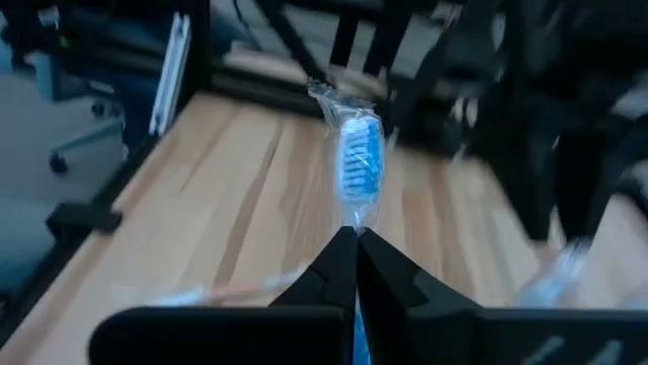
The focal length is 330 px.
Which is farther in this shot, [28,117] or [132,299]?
[28,117]

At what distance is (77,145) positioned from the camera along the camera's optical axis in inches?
54.80

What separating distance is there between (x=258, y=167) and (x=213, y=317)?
392 millimetres

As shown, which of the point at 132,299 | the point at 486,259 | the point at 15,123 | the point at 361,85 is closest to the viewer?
the point at 132,299

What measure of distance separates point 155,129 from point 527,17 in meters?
0.409

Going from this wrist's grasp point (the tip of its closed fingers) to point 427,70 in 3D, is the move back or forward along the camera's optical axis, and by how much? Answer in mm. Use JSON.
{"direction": "forward", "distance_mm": 78}

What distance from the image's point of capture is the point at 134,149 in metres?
0.400

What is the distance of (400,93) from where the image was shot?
0.556 meters

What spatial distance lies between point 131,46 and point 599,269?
2.429ft

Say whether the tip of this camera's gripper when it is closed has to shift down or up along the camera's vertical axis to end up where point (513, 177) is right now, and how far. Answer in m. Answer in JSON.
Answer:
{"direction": "up", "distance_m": 0.022}

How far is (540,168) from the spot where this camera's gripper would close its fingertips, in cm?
13.1

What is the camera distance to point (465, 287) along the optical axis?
36.1cm

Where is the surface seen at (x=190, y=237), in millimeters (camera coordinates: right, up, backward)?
(-134, -55, -333)

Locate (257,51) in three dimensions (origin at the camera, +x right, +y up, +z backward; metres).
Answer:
(-0.122, 0.245, -0.609)

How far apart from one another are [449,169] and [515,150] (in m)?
0.320

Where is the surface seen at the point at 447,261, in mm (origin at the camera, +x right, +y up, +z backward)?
(144, -90, -381)

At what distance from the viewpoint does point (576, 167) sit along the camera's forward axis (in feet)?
0.661

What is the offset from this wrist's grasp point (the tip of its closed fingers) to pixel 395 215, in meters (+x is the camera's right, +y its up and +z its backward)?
(0.080, -0.021, -0.303)

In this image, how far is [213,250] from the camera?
328 mm

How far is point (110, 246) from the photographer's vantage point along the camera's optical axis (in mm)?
309

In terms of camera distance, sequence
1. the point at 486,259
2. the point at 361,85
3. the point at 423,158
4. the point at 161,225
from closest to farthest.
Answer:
1. the point at 161,225
2. the point at 486,259
3. the point at 423,158
4. the point at 361,85

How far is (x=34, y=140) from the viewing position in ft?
4.500

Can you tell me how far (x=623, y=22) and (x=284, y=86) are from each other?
431mm

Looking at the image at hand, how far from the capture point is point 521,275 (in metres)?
0.391

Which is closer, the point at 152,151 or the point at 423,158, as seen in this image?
the point at 152,151

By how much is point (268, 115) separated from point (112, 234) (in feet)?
0.875

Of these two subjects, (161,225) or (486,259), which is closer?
(161,225)
